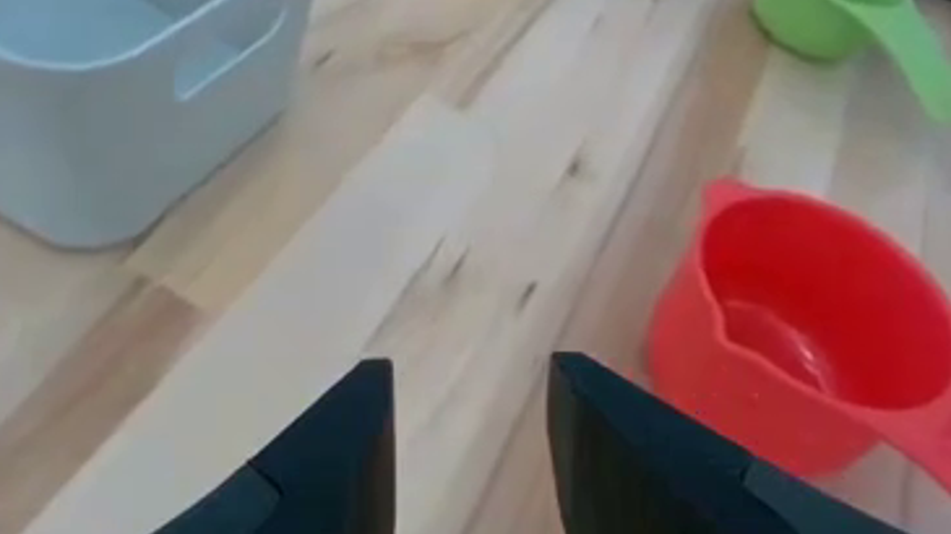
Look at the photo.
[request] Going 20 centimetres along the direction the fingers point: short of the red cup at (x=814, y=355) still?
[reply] no
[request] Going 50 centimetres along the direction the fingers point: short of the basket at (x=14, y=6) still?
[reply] no
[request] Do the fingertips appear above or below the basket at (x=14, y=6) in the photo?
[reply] In the photo, the fingertips are below the basket at (x=14, y=6).
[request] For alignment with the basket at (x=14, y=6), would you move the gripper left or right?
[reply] Hmm, left.
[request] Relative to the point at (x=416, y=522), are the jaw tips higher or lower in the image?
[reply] The jaw tips are higher in the image.
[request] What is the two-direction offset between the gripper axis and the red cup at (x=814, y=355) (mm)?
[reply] It's 140 millimetres to the right and 83 millimetres down.
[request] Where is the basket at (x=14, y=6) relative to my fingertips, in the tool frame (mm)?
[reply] The fingertips will meet the basket at (x=14, y=6) after a gripper-frame move of 168 millimetres to the left, 29 millimetres up and 266 millimetres forward.
